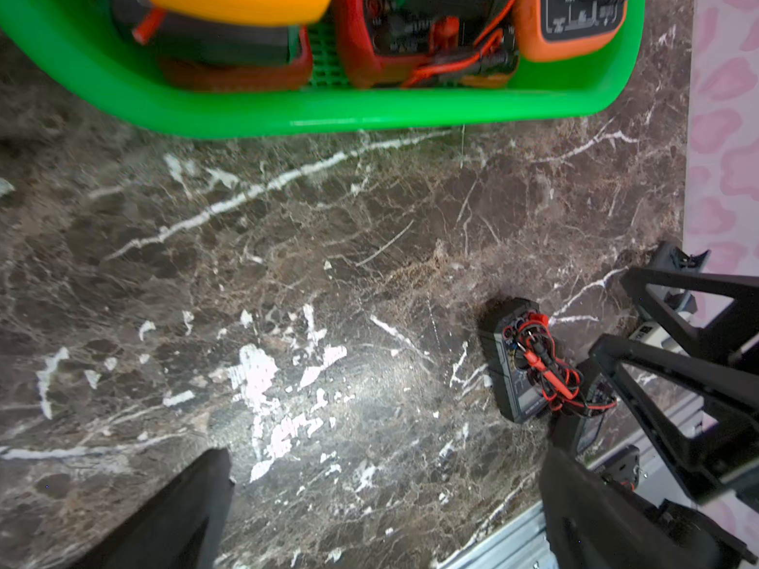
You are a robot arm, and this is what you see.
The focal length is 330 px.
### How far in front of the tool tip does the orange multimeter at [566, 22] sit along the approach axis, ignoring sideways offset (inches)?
7.8 inches.

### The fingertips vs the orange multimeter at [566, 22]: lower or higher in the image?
Lower.

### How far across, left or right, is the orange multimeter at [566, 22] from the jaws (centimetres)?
11.8 centimetres to the right.

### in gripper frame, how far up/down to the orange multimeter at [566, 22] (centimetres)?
13.3 centimetres up.

